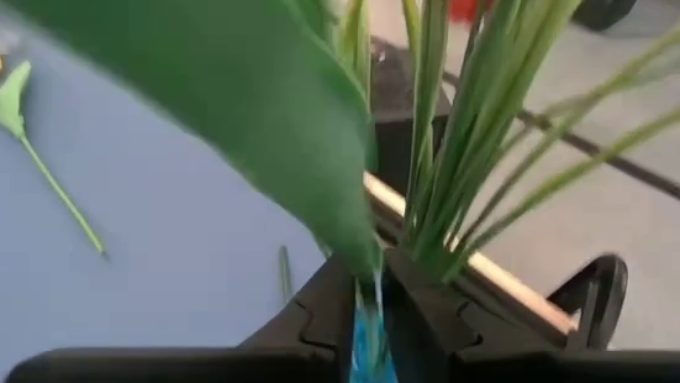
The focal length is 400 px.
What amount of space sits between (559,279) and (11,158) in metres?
1.389

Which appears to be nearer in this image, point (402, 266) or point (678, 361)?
point (678, 361)

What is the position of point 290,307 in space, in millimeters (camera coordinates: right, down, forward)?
(-9, 21, 70)

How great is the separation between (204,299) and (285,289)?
0.060 metres

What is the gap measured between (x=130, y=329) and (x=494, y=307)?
262 millimetres

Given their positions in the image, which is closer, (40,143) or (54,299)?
(54,299)

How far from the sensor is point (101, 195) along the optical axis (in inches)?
13.36

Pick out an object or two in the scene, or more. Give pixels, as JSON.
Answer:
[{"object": "broad leaf", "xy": [254, 96]}]

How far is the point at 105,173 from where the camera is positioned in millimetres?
353

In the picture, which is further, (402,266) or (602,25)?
(602,25)

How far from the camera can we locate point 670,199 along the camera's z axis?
4.896ft

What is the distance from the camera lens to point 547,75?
192.1 cm

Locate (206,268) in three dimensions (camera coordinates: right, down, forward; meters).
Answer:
(-0.103, 0.060, 0.305)

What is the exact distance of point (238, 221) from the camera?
333 mm

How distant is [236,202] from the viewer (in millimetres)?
345

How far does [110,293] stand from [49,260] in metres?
0.061

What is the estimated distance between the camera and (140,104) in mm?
409

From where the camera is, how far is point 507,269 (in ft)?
4.209
